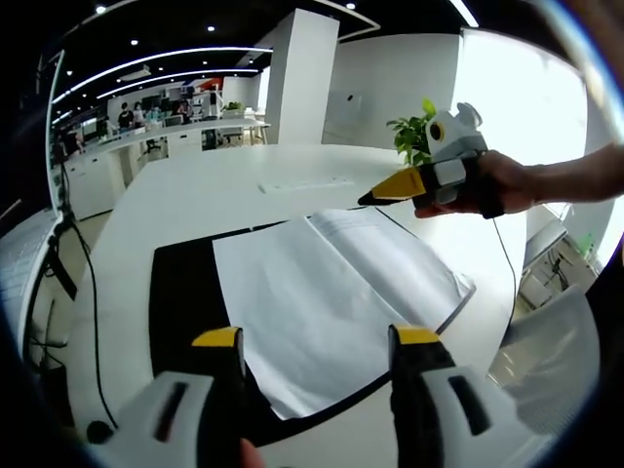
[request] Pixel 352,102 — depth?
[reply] 111.8 inches
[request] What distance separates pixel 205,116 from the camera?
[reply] 132.6 inches
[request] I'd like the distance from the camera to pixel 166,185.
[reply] 19.4 inches
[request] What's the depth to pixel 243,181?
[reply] 21.5 inches
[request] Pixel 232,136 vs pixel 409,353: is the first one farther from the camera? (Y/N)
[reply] Y
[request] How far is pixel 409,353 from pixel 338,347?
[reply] 5.4 inches
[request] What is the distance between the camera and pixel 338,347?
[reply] 7.7 inches
